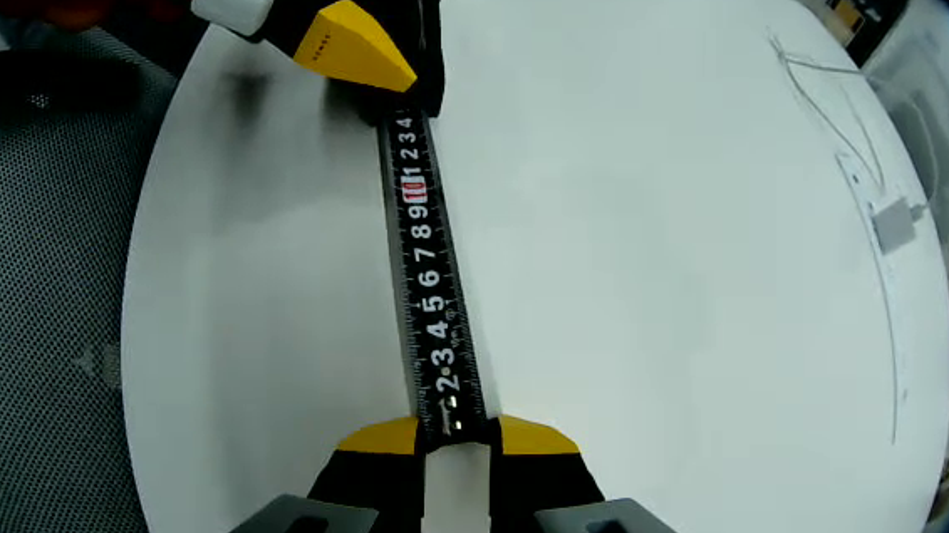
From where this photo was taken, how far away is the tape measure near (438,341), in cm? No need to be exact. Its depth is about 12 centimeters.
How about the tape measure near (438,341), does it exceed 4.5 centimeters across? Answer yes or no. no
